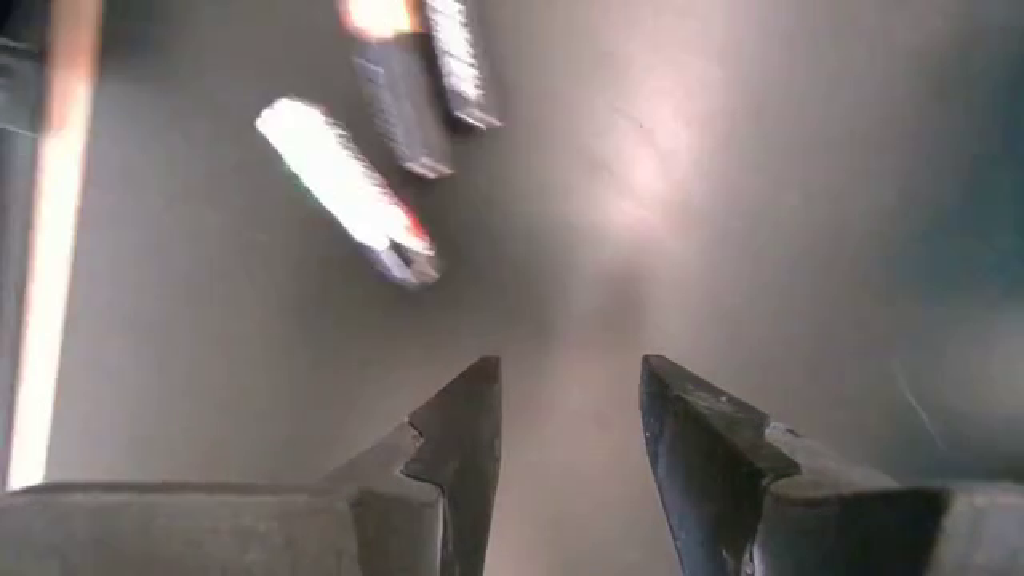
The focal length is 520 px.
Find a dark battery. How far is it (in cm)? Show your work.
Position in the image: (464, 63)
Opposite edges: (441, 67), (485, 58)
Apparent span = √((485 - 441)² + (67 - 58)²) = 45 px
Real span ≈ 1.2 cm
Distance from the camera = focal length · real span / apparent span = 520 · 1.2 / 45 = 13.9 cm
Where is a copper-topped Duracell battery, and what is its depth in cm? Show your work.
Position in the image: (400, 98)
Opposite edges: (369, 94), (429, 77)
Apparent span = √((429 - 369)² + (94 - 77)²) = 62 px
Real span ≈ 1.6 cm
Distance from the camera = focal length · real span / apparent span = 520 · 1.6 / 62 = 13.4 cm
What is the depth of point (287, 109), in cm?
13.0
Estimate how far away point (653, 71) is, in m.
0.140
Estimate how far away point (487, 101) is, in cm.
13.7
